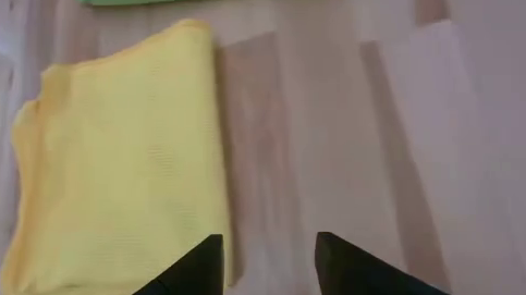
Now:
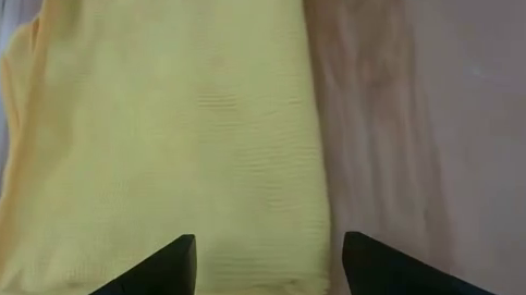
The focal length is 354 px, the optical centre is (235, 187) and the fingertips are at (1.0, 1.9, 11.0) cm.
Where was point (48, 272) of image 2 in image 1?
[53, 278]
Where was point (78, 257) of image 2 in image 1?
[73, 266]
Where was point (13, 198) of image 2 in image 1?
[27, 226]
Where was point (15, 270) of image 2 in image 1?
[31, 277]
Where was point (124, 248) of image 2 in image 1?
[103, 259]
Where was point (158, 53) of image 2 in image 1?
[123, 125]
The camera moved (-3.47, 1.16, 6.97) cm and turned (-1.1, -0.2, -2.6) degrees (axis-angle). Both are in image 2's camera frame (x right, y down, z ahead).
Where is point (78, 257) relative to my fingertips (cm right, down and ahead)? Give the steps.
Same point in image 1: (73, 266)
Lens distortion: small
Without the rotation = (73, 266) rotated by (1.1, 0.2, 2.6) degrees = (72, 251)
Disparity in x = 72 - 78 = -6 px, too small to triangulate
Depth by eye ≈ 13.8 cm
Right of the camera = (x - centre x) · depth / focal length = (78 - 235) · 13.8 / 354 = -6.1 cm
Down from the camera = (y - centre y) · depth / focal length = (257 - 187) · 13.8 / 354 = 2.7 cm
From the fingertips = (right, down, depth) - fingertips = (-6.1, 2.7, 13.8) - (1.0, 1.9, 11.0) = (-7.1, 0.8, 2.8) cm
Between the fingers? no
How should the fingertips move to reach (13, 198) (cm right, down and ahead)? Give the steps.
Same point in image 1: (27, 226)
Lens distortion: small, but the shift is too small to rely on once the turn is undone
Depth by eye ≈ 15.6 cm
Right of the camera = (x - centre x) · depth / focal length = (13 - 235) · 15.6 / 354 = -9.8 cm
Down from the camera = (y - centre y) · depth / focal length = (198 - 187) · 15.6 / 354 = 0.5 cm
From the fingertips = (right, down, depth) - fingertips = (-9.8, 0.5, 15.6) - (1.0, 1.9, 11.0) = (-10.8, -1.4, 4.6) cm
Between the fingers? no
